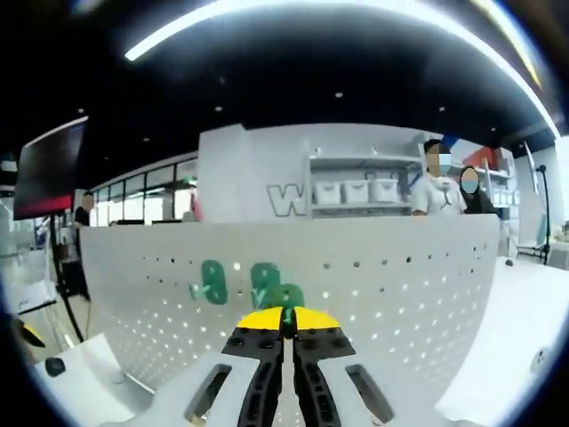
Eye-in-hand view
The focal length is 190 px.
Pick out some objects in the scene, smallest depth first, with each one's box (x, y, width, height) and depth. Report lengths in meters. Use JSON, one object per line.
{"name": "white perforated board", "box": [82, 215, 417, 191], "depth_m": 0.143}
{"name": "white storage bin", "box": [371, 179, 29, 24], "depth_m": 1.871}
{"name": "white storage bin", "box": [343, 180, 27, 25], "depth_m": 1.963}
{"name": "white storage bin", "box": [314, 182, 27, 23], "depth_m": 1.988}
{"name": "white shelf", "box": [309, 154, 112, 16], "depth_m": 2.027}

